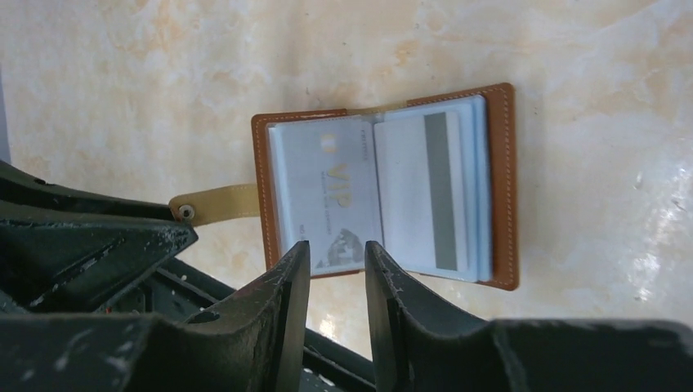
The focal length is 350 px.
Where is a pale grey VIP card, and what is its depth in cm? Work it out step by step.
Position in the image: (324, 155)
Endpoints: (319, 120), (333, 271)
Size in pixels = √((333 - 319)² + (271 - 120)²) = 152 px
Real size ≈ 9.2 cm
Depth = focal length × real size / size in pixels = 350 × 9.2 / 152 = 21.2 cm
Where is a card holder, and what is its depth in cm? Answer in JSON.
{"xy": [498, 93], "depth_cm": 17.6}
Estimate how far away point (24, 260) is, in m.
0.166
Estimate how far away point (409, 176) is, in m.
0.204
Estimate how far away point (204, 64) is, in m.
0.287
